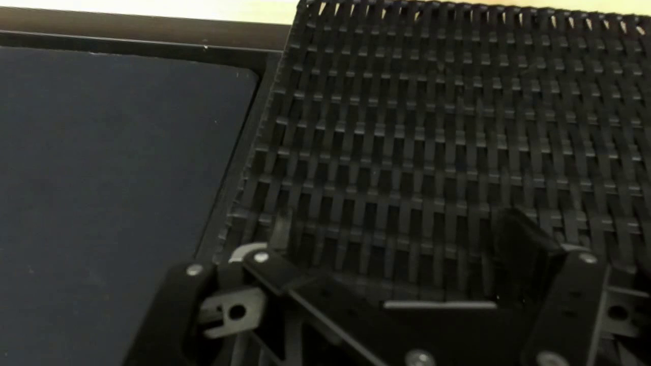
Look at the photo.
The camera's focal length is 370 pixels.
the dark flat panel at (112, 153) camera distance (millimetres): 250
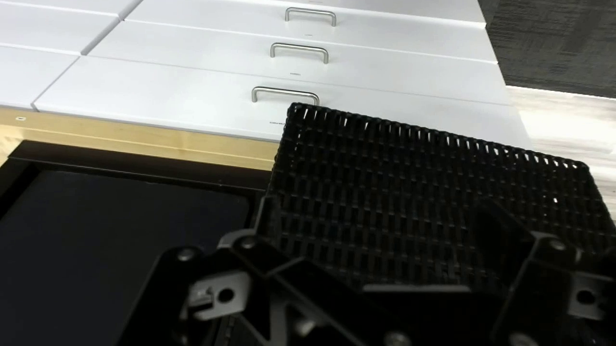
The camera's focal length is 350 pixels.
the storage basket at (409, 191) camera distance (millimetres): 341
